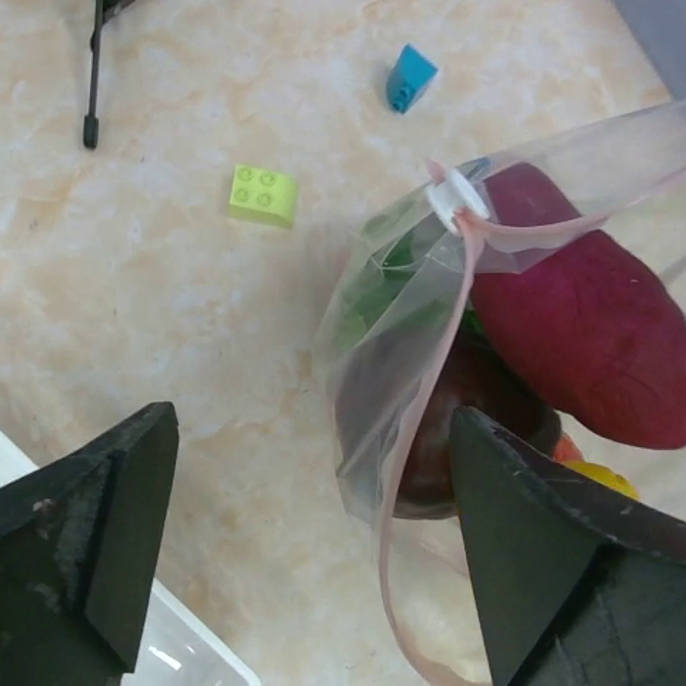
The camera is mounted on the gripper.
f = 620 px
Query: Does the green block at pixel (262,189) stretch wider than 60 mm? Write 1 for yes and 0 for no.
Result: 0
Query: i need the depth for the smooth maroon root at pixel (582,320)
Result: Approximately 179 mm.
